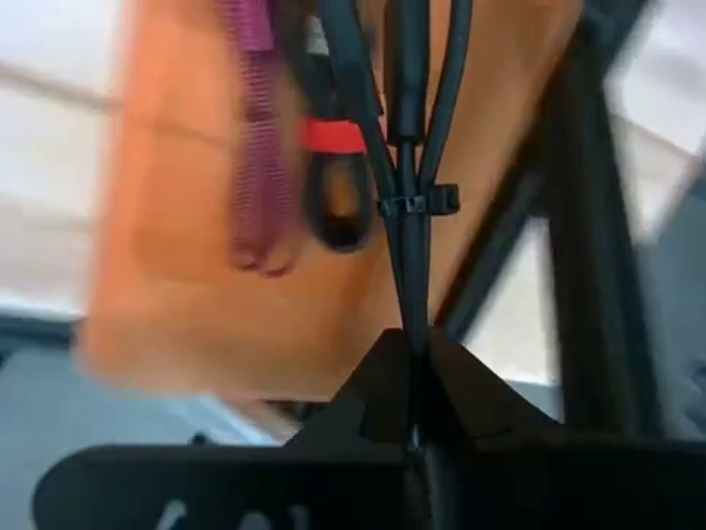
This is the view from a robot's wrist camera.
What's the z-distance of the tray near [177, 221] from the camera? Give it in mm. Approximately 231 millimeters.
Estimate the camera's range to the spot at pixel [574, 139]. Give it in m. Close to 0.160 meters.
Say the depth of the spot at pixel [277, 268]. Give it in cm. I'd say 25.1 centimeters.
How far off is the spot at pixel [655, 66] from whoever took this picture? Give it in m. It's 0.257 meters away.
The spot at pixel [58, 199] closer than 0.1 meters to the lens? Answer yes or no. no
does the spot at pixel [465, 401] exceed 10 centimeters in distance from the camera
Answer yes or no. no
